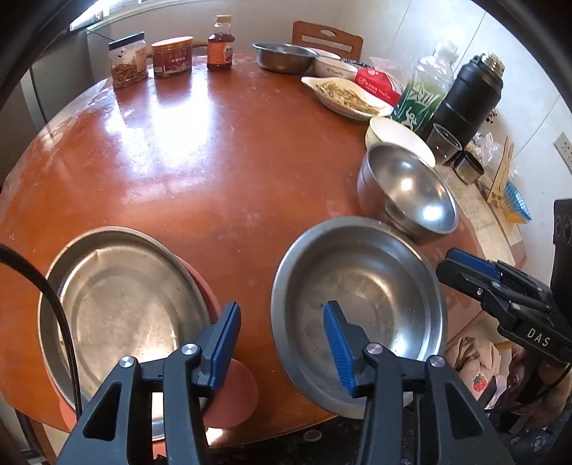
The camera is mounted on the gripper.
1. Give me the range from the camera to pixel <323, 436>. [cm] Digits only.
21.5
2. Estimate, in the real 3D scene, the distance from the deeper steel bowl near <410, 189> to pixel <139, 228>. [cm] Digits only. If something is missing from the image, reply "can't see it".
28.3
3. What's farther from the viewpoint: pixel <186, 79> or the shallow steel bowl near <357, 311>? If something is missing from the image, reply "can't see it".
pixel <186, 79>
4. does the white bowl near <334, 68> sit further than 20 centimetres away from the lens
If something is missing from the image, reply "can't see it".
Yep
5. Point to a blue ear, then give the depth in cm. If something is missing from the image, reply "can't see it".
can't see it
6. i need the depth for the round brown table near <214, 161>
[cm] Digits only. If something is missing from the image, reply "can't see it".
22.6
